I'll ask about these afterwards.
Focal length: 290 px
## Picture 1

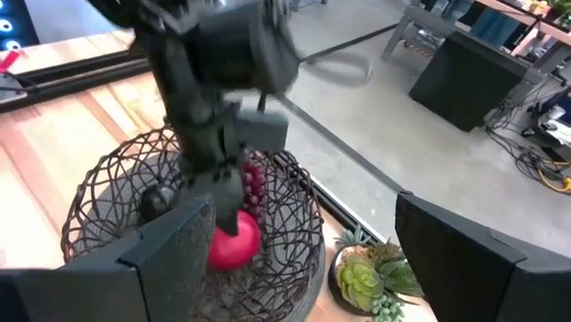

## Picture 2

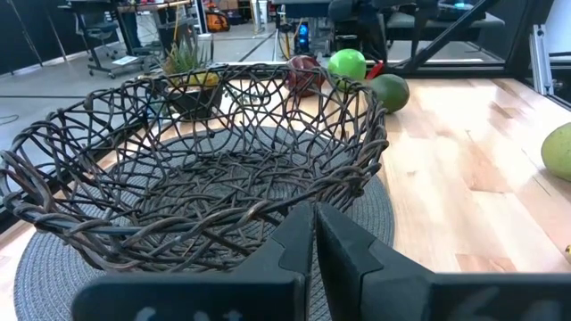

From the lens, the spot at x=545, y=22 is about 593 mm away.
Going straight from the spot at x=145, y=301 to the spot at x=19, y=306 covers 305 mm.
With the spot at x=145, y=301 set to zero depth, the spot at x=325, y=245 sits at 50 mm.
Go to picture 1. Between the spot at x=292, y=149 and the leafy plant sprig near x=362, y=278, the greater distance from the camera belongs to the spot at x=292, y=149.
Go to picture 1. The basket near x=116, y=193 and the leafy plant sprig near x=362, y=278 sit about 390 mm from each other.
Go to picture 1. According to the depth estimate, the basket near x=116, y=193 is 457 mm from the camera.
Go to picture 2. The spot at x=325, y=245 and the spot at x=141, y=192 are 326 mm apart.
